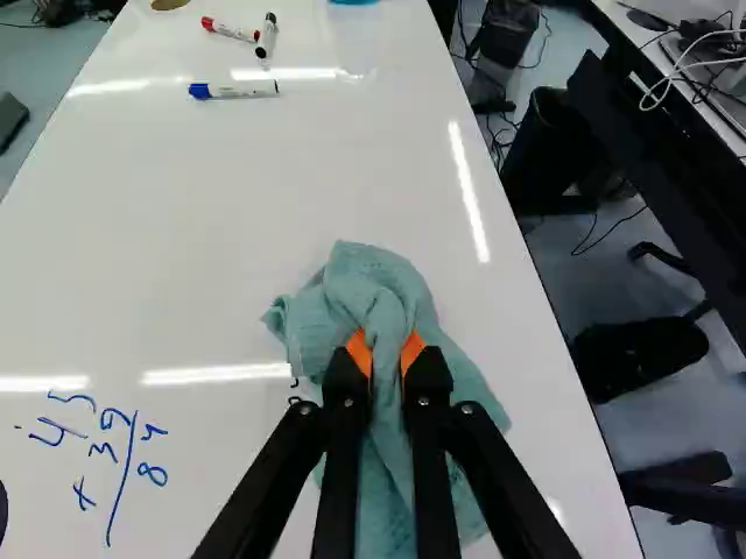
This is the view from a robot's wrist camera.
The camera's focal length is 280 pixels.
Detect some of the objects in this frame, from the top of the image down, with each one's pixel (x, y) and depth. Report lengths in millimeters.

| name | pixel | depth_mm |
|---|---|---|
| red whiteboard marker | [208, 23] | 456 |
| black whiteboard marker | [267, 37] | 442 |
| black trash bin | [553, 149] | 1070 |

